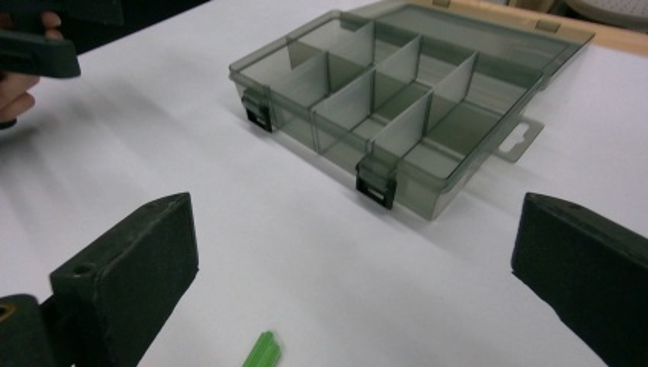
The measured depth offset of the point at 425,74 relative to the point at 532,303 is 130 mm.
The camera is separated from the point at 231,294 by 184 mm.
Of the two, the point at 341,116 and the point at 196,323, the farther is the point at 341,116.
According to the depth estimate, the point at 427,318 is 164 mm from the camera.
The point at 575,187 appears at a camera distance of 208 mm.
